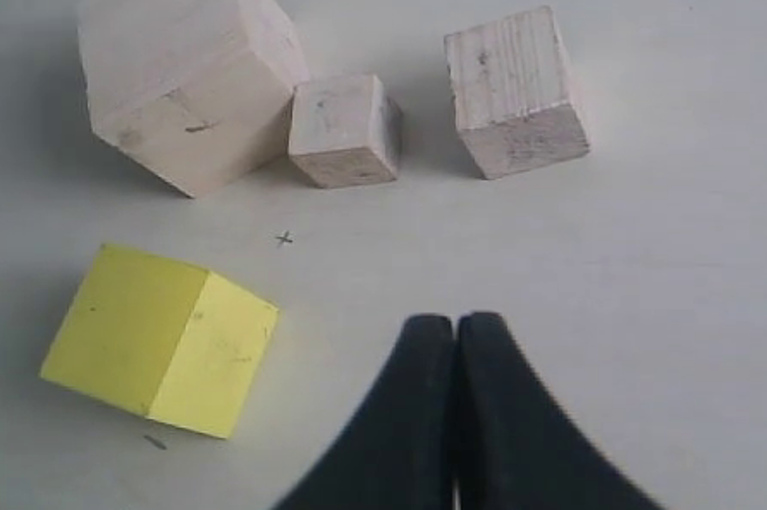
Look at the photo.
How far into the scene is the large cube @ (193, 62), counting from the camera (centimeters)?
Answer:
37.2 centimeters
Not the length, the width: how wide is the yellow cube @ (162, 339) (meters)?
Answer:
0.082 meters
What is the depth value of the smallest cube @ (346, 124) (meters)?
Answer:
0.380 meters
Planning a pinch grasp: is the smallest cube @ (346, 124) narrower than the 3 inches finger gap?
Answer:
yes
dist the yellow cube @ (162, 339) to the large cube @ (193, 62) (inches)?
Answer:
4.7 inches
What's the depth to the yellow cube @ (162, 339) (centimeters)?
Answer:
33.6 centimeters
